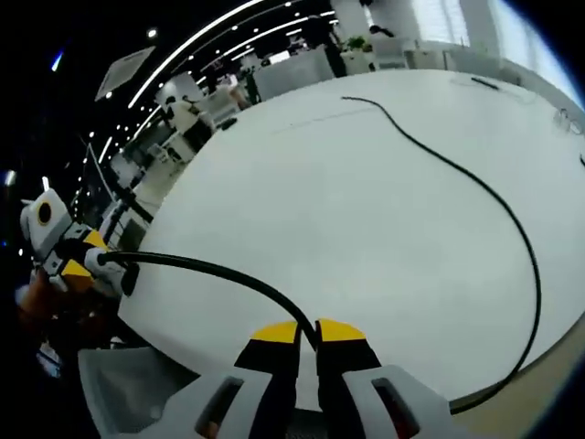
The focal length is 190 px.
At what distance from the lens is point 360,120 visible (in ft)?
1.273

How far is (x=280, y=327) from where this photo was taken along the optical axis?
0.296 ft

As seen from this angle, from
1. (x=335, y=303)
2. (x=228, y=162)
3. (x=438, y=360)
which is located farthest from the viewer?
(x=228, y=162)

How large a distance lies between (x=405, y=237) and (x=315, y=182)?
0.167 metres

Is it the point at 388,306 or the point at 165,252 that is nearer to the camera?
the point at 388,306

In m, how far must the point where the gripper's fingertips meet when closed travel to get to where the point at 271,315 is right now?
0.089

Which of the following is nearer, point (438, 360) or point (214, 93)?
point (438, 360)

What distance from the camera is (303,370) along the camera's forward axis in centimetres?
14.8

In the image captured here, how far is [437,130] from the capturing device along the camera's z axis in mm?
274

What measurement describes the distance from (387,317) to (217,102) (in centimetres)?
330.4

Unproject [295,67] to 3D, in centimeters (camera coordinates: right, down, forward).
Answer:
(-3.0, -93.2, 84.7)

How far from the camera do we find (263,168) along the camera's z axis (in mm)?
403

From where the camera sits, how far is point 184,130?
9.051 ft

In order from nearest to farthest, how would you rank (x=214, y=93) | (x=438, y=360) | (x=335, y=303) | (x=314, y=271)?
(x=438, y=360) → (x=335, y=303) → (x=314, y=271) → (x=214, y=93)

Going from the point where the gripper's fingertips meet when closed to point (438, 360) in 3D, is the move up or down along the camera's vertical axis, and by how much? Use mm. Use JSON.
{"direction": "down", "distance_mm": 55}

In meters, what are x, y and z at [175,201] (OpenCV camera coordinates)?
(-0.405, -0.081, 0.530)

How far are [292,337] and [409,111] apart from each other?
500 mm

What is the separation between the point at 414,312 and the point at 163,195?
4266mm

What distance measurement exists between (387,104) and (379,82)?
0.288 meters

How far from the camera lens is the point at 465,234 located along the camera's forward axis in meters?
0.158

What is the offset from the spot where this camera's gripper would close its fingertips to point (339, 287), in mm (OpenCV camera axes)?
(36, 1, 64)

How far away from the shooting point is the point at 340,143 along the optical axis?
353mm

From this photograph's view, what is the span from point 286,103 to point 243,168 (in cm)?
48.4

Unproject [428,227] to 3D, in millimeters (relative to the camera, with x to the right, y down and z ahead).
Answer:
(144, 1, 185)

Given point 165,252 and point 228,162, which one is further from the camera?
point 228,162

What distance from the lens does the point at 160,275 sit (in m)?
0.332

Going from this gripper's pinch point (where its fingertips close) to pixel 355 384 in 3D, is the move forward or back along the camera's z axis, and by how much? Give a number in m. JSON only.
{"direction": "back", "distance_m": 0.081}
